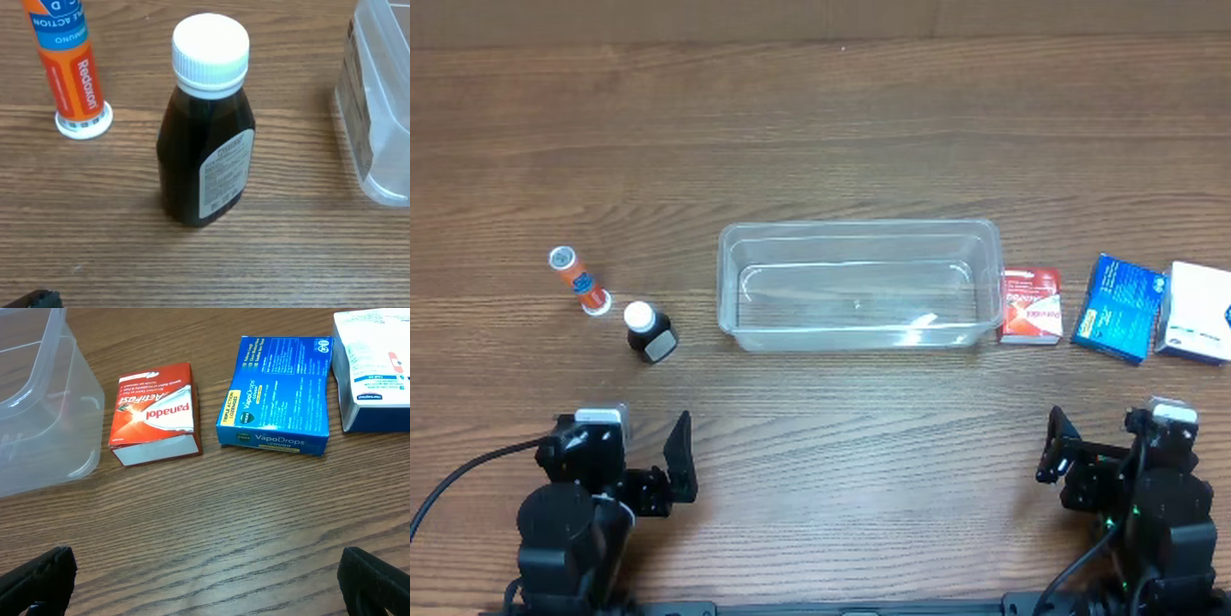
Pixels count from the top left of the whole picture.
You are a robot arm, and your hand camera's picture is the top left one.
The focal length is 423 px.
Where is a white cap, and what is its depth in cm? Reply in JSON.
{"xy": [211, 55], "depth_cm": 15.4}
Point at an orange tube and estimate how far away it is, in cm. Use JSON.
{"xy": [54, 21], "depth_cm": 19.9}
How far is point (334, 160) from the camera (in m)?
0.275
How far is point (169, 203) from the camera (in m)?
0.222
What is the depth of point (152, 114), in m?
0.280
